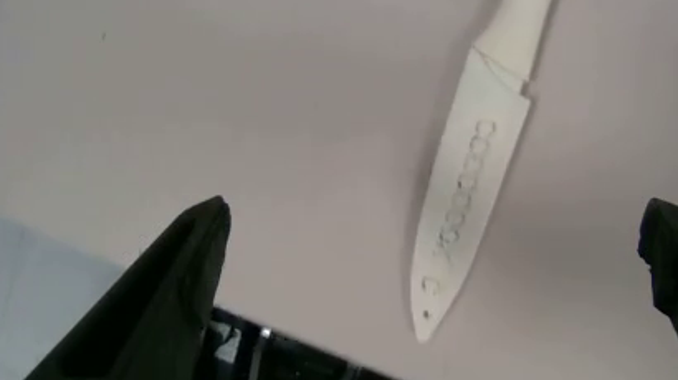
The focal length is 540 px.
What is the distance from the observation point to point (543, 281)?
0.619ft

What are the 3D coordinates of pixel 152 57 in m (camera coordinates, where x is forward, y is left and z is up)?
(0.214, 0.069, 0.049)

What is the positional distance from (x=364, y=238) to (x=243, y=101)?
0.222ft

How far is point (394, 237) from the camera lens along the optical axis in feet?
0.657

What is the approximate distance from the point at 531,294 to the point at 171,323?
14.0 cm

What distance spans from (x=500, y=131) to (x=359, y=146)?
5.0cm

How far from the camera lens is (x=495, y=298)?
0.193 m

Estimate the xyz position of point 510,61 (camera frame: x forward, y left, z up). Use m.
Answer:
(0.181, -0.058, 0.043)

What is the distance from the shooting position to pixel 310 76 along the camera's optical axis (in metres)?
0.200

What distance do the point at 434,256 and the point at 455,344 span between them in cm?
3.6

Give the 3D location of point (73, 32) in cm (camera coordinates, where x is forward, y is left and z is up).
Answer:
(22.2, 10.0, 6.0)

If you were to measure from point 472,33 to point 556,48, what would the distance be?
1.14 inches

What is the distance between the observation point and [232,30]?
205 mm

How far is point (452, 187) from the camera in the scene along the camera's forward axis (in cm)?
19.0

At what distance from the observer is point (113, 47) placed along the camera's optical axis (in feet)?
0.714

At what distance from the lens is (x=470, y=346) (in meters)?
0.198

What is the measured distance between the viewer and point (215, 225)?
0.115m
